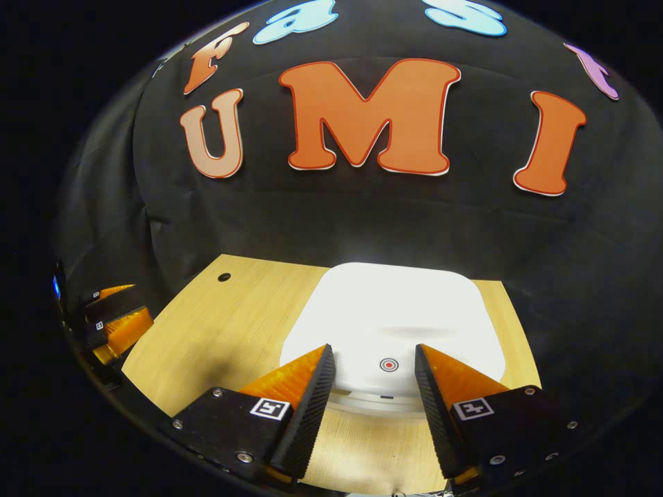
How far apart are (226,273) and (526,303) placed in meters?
1.115

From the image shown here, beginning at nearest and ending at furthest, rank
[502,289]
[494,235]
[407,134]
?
[407,134]
[494,235]
[502,289]

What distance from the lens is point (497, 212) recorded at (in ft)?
1.305

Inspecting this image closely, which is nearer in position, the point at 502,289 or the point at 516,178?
the point at 516,178

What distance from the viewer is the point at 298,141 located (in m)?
0.444

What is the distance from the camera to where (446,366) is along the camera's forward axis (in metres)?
0.100

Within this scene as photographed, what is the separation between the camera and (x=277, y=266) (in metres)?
0.808

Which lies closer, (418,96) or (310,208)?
(418,96)

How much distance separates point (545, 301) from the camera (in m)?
0.446

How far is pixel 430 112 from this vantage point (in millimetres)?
305

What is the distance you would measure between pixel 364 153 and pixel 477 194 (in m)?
0.264

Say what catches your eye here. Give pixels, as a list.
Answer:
- lid (398, 310)

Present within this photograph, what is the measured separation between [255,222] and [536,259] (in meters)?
0.873

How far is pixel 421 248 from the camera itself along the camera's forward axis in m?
0.550

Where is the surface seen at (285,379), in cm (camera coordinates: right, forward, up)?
(-2.9, 9.9, -8.0)

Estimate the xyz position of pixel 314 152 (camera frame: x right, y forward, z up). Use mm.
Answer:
(-46, 453, 240)

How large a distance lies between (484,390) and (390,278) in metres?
0.204

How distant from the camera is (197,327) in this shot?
55.5 centimetres
